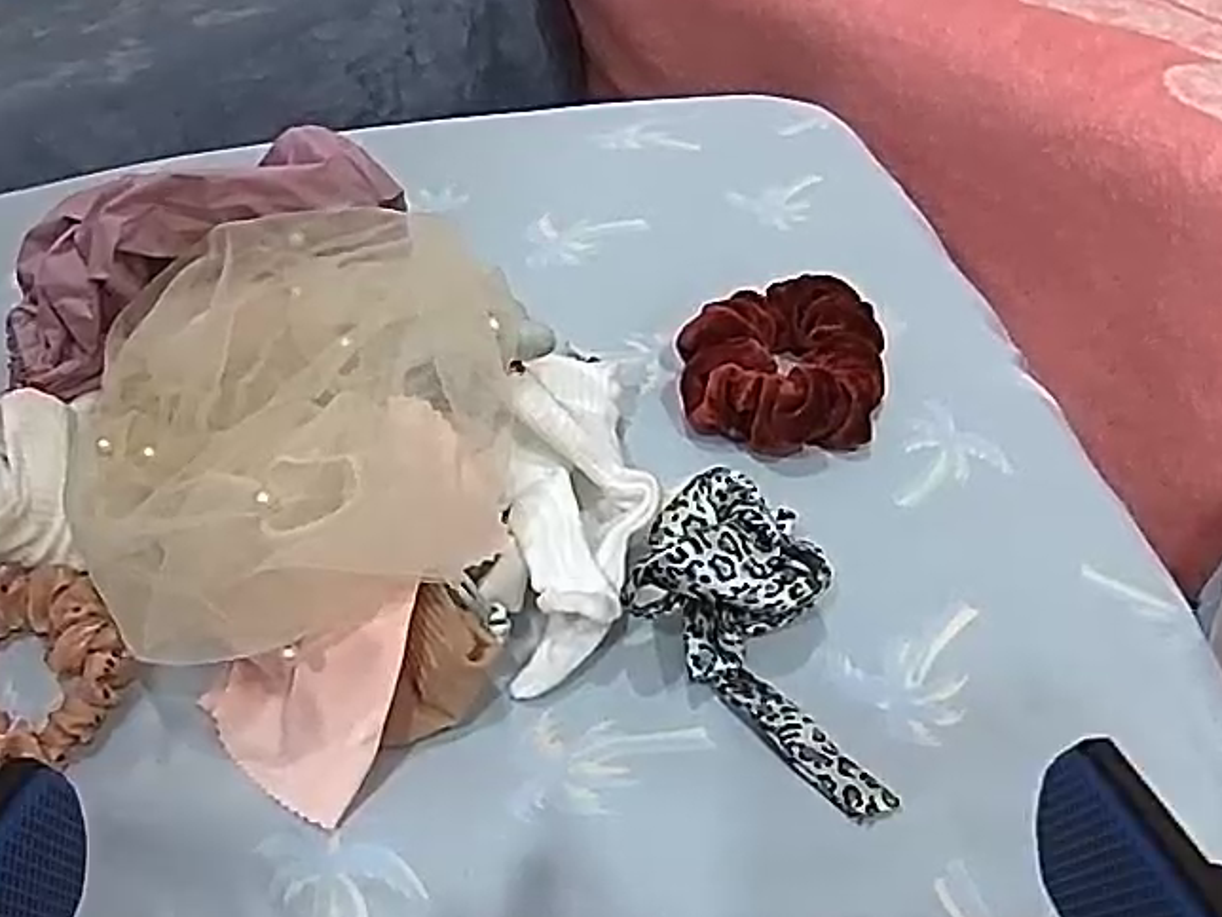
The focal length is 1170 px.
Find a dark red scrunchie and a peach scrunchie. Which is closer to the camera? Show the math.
Dark red scrunchie: pixel (796, 384), depth ≈ 38.0 cm
Peach scrunchie: pixel (57, 606), depth ≈ 33.0 cm
Comparison: 33.0 < 38.0
Closer: peach scrunchie
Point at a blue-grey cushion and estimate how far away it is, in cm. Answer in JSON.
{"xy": [236, 23], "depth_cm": 79.5}
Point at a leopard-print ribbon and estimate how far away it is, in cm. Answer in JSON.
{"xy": [731, 572], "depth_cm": 29.7}
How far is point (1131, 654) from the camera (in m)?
0.312
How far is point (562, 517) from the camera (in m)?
0.330
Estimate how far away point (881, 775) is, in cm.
29.1
